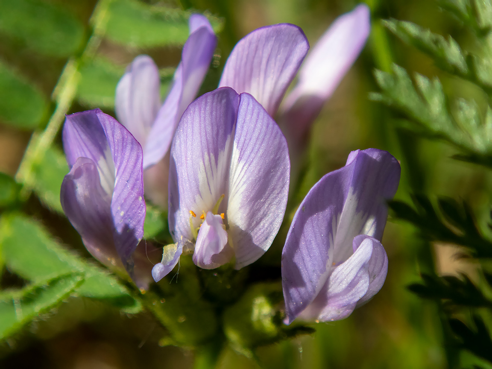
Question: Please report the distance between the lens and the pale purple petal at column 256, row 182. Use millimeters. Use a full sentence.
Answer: The pale purple petal at column 256, row 182 appears at a camera distance of 49 millimeters.

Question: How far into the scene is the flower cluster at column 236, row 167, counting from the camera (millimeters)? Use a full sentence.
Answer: The flower cluster at column 236, row 167 is at a depth of 50 millimeters.

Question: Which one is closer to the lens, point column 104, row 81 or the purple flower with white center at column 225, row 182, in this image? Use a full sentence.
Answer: Of the purple flower with white center at column 225, row 182 and point column 104, row 81, the one nearer the lens is the purple flower with white center at column 225, row 182.

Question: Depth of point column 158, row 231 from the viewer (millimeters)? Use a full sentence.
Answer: In camera coordinates, point column 158, row 231 has a depth of 61 millimeters.

